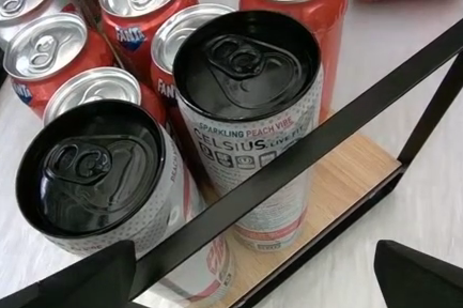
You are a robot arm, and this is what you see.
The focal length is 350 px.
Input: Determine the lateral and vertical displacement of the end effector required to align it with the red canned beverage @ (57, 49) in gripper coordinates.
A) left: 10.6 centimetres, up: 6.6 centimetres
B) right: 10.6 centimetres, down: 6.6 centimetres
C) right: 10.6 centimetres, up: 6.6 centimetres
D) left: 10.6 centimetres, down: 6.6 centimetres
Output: A
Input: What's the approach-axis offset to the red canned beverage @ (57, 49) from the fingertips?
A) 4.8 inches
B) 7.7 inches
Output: A
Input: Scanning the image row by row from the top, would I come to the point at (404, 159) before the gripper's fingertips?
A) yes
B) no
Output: A
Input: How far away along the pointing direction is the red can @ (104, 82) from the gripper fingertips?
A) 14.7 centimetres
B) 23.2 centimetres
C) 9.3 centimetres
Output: C
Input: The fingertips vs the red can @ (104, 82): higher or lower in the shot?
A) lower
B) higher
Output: A
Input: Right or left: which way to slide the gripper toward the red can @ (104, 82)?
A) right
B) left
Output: B
